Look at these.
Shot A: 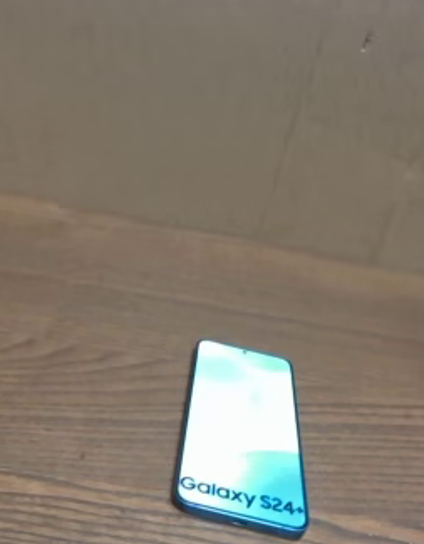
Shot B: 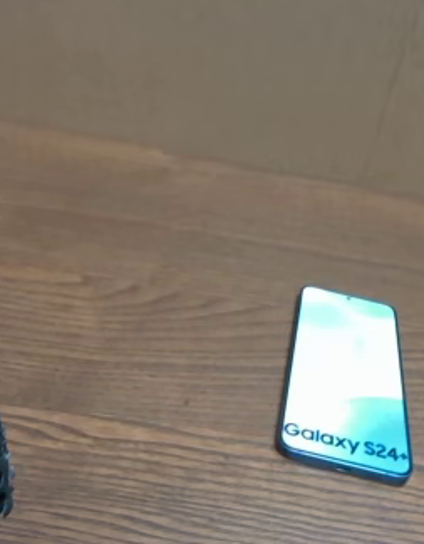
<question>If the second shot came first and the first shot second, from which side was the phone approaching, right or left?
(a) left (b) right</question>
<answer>b</answer>
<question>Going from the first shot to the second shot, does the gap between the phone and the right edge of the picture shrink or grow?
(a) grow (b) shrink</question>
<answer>b</answer>
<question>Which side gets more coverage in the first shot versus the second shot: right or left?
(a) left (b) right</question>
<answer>b</answer>
